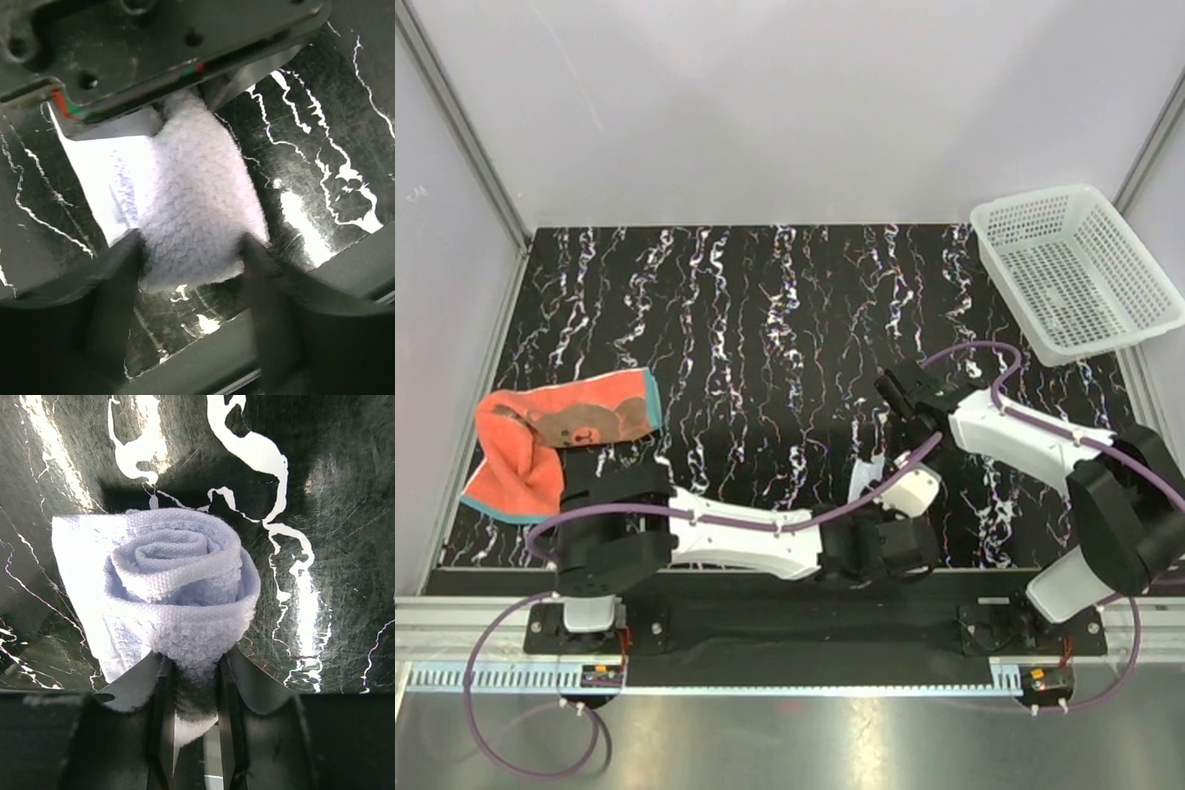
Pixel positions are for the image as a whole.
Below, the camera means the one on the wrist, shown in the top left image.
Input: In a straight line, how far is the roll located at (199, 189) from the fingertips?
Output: Roughly 3.6 cm
